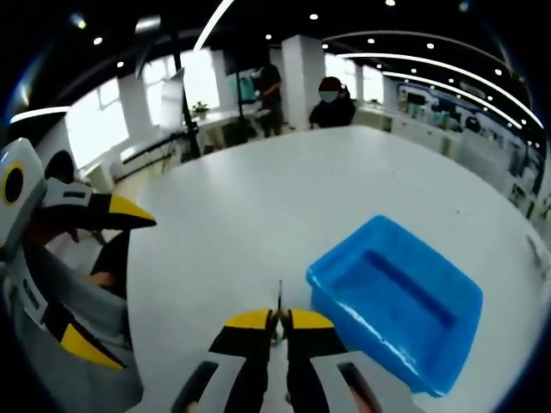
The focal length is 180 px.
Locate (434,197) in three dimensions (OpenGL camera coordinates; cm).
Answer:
(36.0, 5.0, -30.6)

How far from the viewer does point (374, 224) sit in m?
0.186

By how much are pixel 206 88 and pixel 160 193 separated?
3.962 m

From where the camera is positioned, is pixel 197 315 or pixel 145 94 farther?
pixel 145 94

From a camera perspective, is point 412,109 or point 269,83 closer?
point 269,83

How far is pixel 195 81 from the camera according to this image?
2.738 meters

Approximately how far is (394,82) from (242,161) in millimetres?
6088

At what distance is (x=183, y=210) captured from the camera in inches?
12.89

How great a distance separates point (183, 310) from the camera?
0.551ft

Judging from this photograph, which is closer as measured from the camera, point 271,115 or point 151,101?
point 271,115

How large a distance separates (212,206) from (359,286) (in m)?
0.278

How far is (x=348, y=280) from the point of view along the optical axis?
7.31 inches

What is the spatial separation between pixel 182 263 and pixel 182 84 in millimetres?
608

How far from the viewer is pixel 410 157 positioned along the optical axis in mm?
499

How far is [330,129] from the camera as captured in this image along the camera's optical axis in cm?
77.4

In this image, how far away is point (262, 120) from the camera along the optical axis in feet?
6.653

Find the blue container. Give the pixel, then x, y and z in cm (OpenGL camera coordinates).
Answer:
[344,258], at (6.8, -4.1, -17.5)

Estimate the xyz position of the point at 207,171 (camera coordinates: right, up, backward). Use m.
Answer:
(-0.195, 0.131, -0.469)
